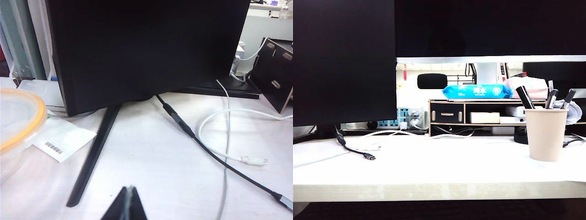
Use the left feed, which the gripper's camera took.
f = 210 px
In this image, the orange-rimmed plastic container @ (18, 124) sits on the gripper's left.
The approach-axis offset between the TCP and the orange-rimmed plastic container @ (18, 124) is 138 millimetres.
